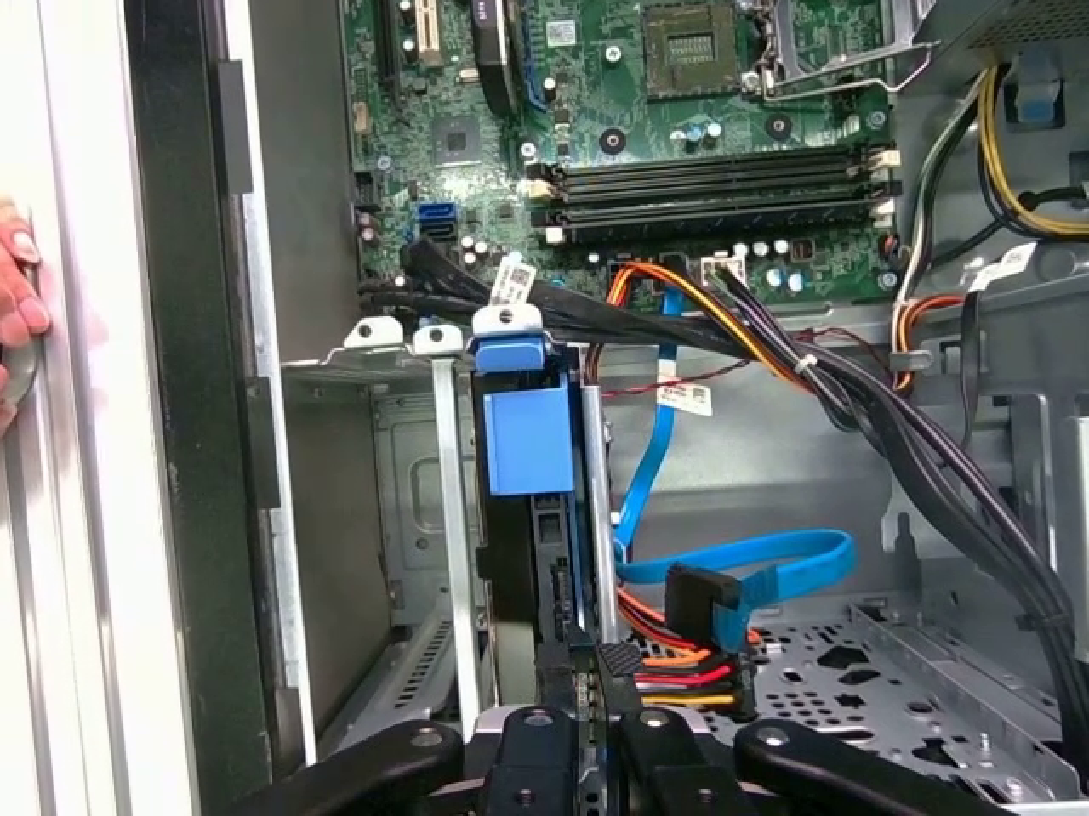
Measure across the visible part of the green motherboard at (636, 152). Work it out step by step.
Physical size ≈ 22.9 cm
Edges: (353, 152), (866, 152)
Size in the image = 866 - 353 = 513 px
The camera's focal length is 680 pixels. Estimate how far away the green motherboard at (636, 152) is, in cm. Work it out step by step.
Distance = focal length × physical size / size in the image = 680 × 22.9 / 513 = 30.4 cm
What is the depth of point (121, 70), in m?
0.335
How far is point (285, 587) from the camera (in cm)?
16.4
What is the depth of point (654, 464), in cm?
25.7
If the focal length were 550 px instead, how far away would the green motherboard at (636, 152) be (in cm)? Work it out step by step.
Distance = focal length × physical size / size in the image = 550 × 22.9 / 513 = 24.6 cm
